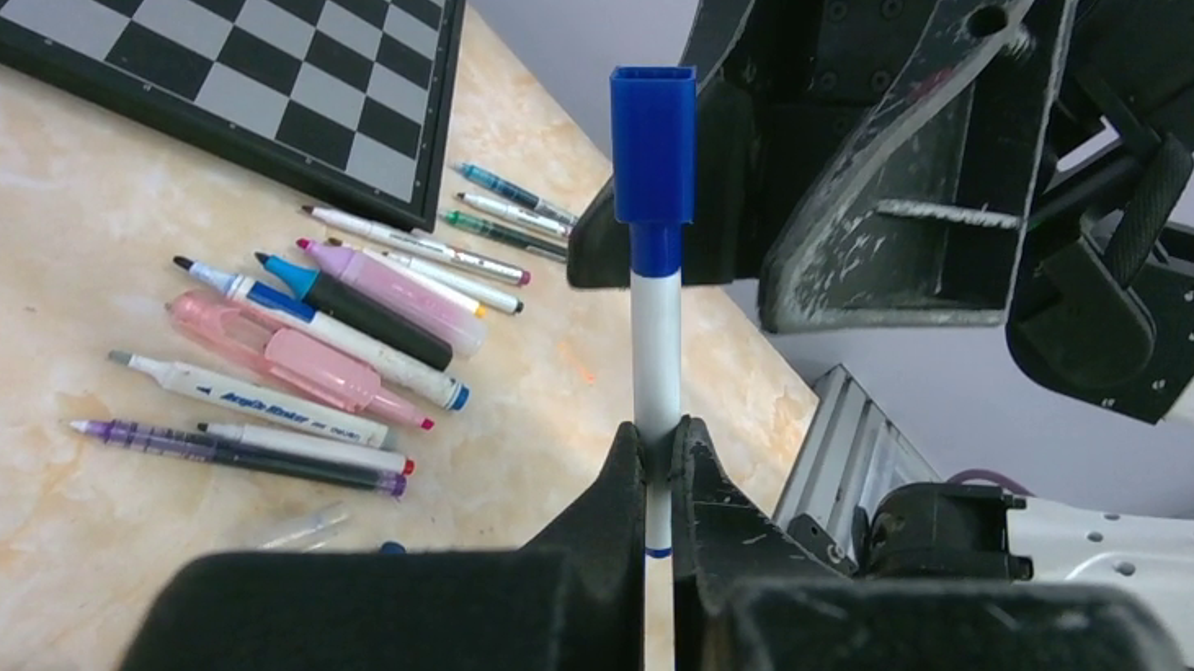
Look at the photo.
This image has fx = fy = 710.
(1) Report the depth value at the white pen at (180, 377). Use cm. A rough figure will do.
Solution: Close to 27 cm.
(2) gripper aperture needed for the pink highlighter at (244, 335) in cm? A rough figure will do.
Solution: Looks like 2 cm.
(3) Distance from camera: which is greater, the chessboard or the blue-capped marker at (652, 90)?
Solution: The chessboard is the more distant one.
(4) How far does the camera sit from the pink highlighter at (244, 335) in cm? A rough figure will do.
Solution: That's 30 cm.
(5) So how far is the pink highlighter at (244, 335) from the chessboard at (276, 54) in cm? A rough figure will do.
Solution: Around 18 cm, point to point.
